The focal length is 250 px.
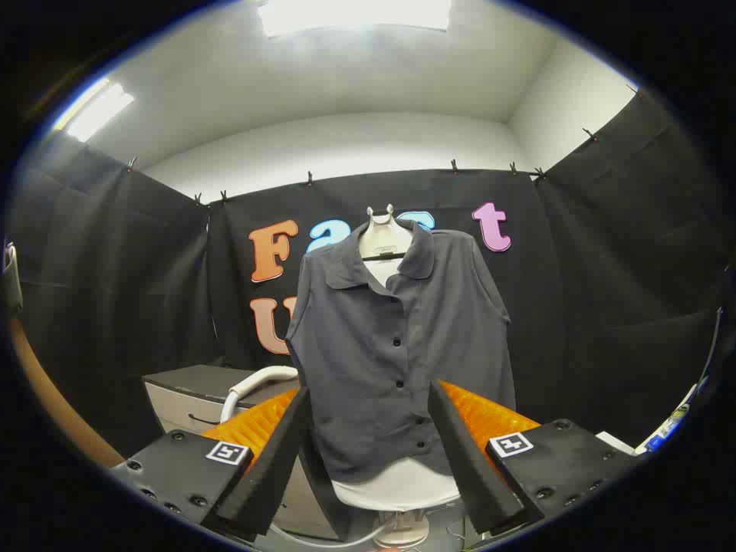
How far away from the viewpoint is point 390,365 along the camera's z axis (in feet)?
1.52

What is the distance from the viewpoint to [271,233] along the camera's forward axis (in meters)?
1.33

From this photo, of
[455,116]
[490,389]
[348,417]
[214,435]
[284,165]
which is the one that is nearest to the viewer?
[214,435]

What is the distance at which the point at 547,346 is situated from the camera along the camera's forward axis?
94.6 centimetres

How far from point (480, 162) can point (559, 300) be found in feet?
5.36

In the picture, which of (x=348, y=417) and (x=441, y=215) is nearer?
(x=348, y=417)

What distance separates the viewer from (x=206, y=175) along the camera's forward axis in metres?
2.00

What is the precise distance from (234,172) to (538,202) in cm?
249.0

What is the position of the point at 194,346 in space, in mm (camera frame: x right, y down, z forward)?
(-906, 412, 1030)

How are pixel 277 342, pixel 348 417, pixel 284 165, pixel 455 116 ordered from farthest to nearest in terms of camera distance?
pixel 455 116, pixel 284 165, pixel 277 342, pixel 348 417

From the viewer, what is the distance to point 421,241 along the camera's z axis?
52.7 centimetres

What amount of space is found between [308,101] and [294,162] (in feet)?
3.08

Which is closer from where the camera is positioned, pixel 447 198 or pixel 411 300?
pixel 411 300

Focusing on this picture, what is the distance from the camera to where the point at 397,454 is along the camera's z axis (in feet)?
1.27

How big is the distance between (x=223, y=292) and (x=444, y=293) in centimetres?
125.7

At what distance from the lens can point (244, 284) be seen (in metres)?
1.28

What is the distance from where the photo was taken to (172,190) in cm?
103.2

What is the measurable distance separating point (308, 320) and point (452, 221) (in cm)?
99.7

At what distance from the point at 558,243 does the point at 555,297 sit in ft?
1.15

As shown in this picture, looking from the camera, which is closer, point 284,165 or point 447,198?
point 447,198

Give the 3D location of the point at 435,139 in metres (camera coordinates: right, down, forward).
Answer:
(0.648, -1.514, 2.012)

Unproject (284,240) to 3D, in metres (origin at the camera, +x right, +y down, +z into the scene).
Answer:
(-0.454, -0.227, 1.312)

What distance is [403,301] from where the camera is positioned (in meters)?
0.50
